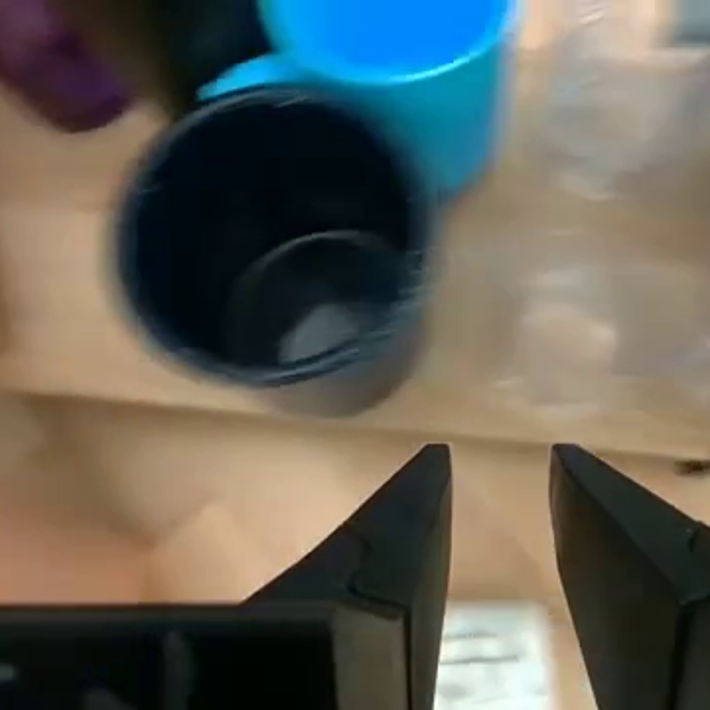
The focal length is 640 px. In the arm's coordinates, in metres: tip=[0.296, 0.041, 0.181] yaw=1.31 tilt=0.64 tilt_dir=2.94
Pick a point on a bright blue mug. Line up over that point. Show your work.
Bright blue mug: pixel (411, 56)
Going straight down, the gripper lands at: (486, 516)
Gap right in the image ≈ -0.026 m
Gap up in the image ≈ 0.150 m
Image right, in the arm's axes = (cos(yaw), sin(yaw)) = (cos(1.31), sin(1.31)) = (0.258, 0.966)
Image up, in the arm's axes = (-sin(yaw), cos(yaw)) = (-0.966, 0.258)
Move = gap right · image right + gap up · image up = -0.026 · (0.258, 0.966) + 0.150 · (-0.966, 0.258) = (-0.152, 0.014) m
New position = tip + move = (0.296, 0.041) + (-0.152, 0.014) = (0.144, 0.055) m
Distance to move = √((-0.152)² + 0.014²) = 0.153 m
Lined up to begin with (within 0.02 m)? 0.153 ≥ 0.02, so no
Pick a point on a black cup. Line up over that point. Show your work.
Black cup: pixel (277, 229)
Going straight down, the gripper lands at: (486, 516)
Gap right in the image ≈ -0.089 m
Gap up in the image ≈ 0.117 m
Image right, in the arm's axes = (cos(yaw), sin(yaw)) = (cos(1.31), sin(1.31)) = (0.258, 0.966)
Image up, in the arm's axes = (-sin(yaw), cos(yaw)) = (-0.966, 0.258)
Move = gap right · image right + gap up · image up = -0.089 · (0.258, 0.966) + 0.117 · (-0.966, 0.258) = (-0.136, -0.056) m
New position = tip + move = (0.296, 0.041) + (-0.136, -0.056) = (0.160, -0.015) m
Distance to move = √((-0.136)² + (-0.056)²) = 0.147 m
Lined up to begin with (within 0.02 m)? 0.147 ≥ 0.02, so no
